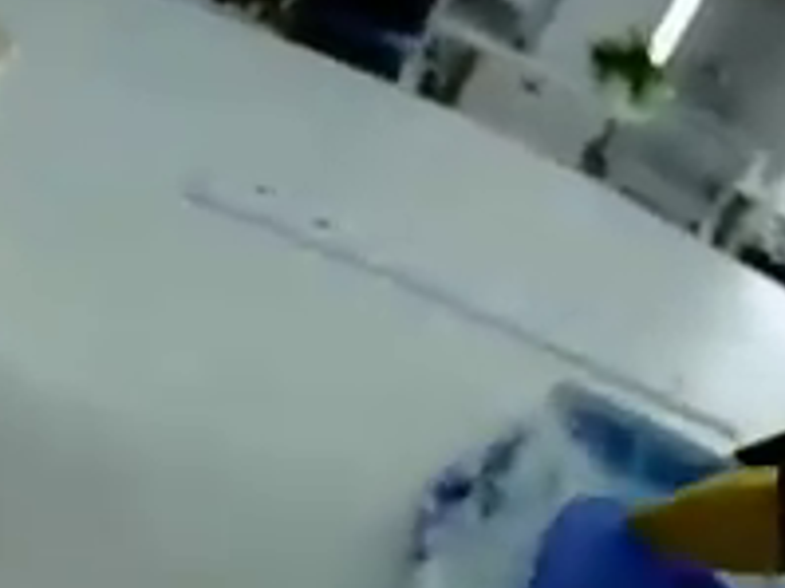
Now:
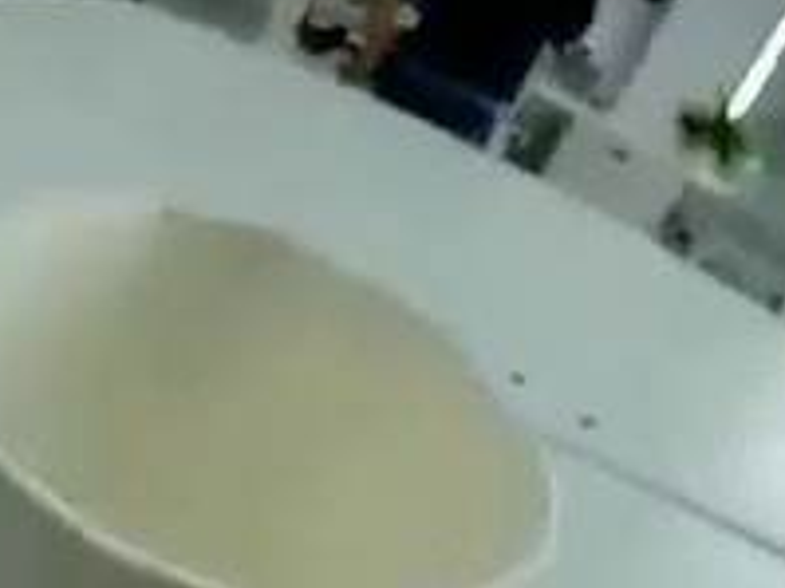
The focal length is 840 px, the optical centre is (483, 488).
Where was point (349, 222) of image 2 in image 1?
[156, 98]
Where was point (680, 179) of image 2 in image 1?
[601, 115]
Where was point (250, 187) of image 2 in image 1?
[73, 75]
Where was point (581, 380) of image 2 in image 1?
[339, 202]
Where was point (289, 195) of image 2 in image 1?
[109, 80]
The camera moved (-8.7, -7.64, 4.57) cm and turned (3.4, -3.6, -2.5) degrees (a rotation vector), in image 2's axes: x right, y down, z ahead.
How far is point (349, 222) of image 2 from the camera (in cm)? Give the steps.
Match in image 1: (156, 98)
Lens distortion: too large to triangulate
Depth ≈ 40.7 cm
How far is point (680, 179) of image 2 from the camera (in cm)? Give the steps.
Match in image 1: (601, 115)
Lens distortion: too large to triangulate
Depth ≈ 294.9 cm
